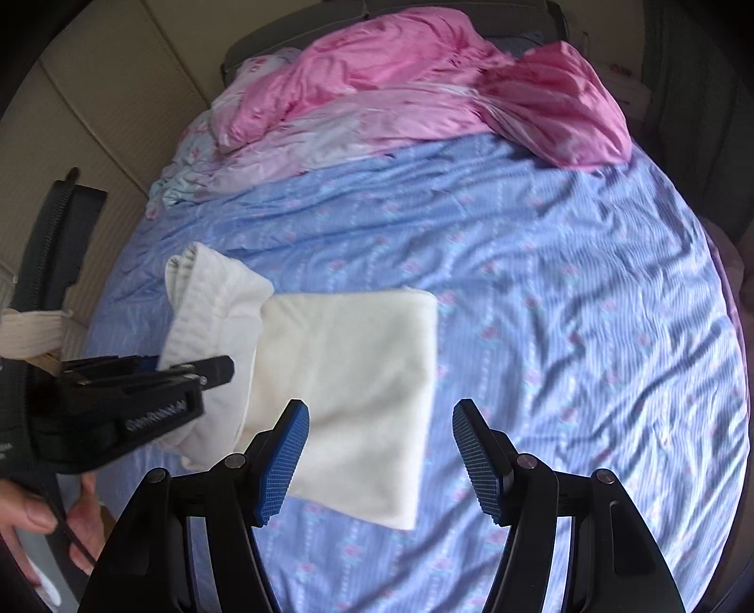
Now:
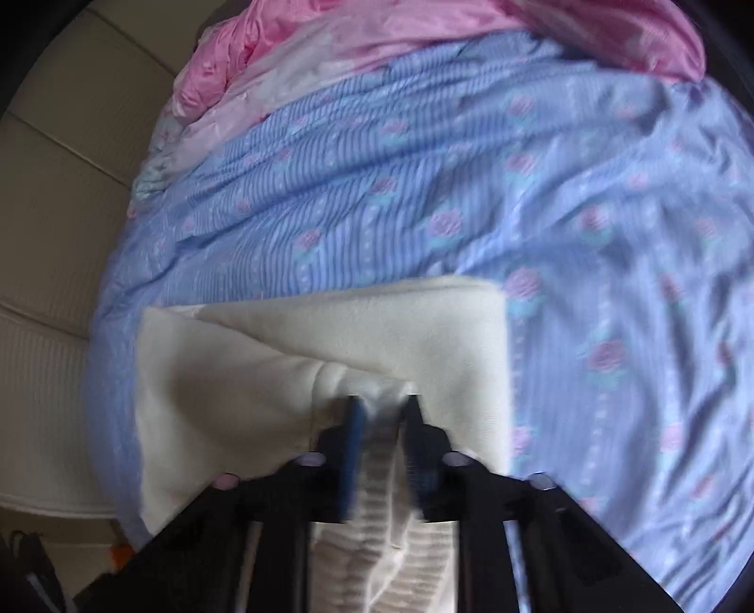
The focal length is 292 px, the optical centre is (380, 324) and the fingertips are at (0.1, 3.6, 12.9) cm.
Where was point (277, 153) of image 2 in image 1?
[315, 206]
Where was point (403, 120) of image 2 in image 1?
[397, 203]
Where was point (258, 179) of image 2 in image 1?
[303, 222]
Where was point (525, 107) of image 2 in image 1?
[468, 201]
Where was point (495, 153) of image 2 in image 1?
[444, 230]
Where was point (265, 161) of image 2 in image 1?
[306, 209]
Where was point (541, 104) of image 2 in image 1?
[478, 199]
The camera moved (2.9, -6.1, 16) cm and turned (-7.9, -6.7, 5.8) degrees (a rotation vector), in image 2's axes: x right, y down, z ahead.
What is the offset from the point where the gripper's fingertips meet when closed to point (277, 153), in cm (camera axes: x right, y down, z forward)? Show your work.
Match in image 1: (315, 206)
Lens distortion: too large to triangulate
Estimated depth ≈ 23.4 cm
Right of the camera ≈ -9.9 cm
Down from the camera ≈ -16.5 cm
Offset = (right, down, depth) - fingertips = (-9.9, -16.5, 23.4) - (0.1, 3.6, 12.9) = (-10.0, -20.1, 10.5) cm
Would closing now pinch that exact spot? no
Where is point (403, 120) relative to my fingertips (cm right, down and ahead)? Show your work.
Match in image 1: (397, 203)
Lens distortion: too large to triangulate
Estimated depth ≈ 18.9 cm
Right of the camera ≈ 1.8 cm
Down from the camera ≈ -16.1 cm
Offset = (right, down, depth) - fingertips = (1.8, -16.1, 18.9) - (0.1, 3.6, 12.9) = (1.7, -19.7, 6.0) cm
Would closing now pinch that exact spot? no
